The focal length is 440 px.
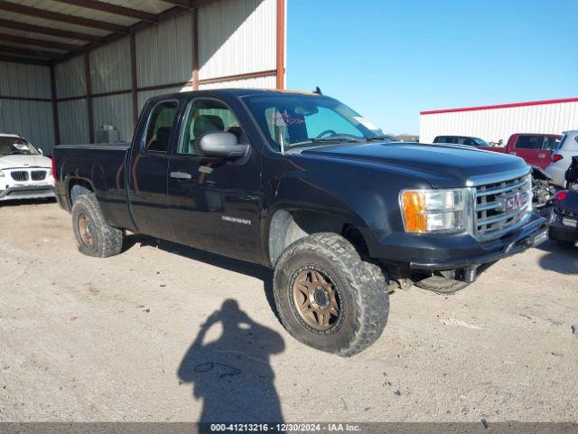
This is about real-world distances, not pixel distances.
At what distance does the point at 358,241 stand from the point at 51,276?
3.63 metres

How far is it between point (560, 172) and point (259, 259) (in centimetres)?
996

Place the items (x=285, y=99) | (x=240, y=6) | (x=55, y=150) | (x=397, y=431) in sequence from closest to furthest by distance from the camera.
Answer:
(x=397, y=431)
(x=285, y=99)
(x=55, y=150)
(x=240, y=6)

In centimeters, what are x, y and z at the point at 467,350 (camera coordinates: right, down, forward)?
(135, 101, 335)

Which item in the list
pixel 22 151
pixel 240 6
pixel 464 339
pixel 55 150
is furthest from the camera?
pixel 240 6

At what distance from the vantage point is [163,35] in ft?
54.0

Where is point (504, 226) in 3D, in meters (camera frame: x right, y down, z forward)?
(1.52, 0.07, 3.13)

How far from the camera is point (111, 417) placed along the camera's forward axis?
2.54 m

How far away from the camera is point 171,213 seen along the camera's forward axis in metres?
4.31

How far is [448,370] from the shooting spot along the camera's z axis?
307 cm

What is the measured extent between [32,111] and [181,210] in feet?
81.8

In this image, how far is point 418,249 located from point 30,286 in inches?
161

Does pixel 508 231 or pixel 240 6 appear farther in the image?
pixel 240 6

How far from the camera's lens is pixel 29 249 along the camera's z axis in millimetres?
6312

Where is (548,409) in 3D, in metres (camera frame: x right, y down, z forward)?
(1.54, 1.14, 2.63)

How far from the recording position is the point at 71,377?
2.94 meters

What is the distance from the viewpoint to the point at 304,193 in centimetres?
319

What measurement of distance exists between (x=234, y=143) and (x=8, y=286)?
3069 mm

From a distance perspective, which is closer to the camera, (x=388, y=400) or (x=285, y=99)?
(x=388, y=400)

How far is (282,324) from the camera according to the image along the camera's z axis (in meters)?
3.75

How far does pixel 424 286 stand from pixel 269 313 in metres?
1.36

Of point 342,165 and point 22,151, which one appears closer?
point 342,165

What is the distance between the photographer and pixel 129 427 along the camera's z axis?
2.45m
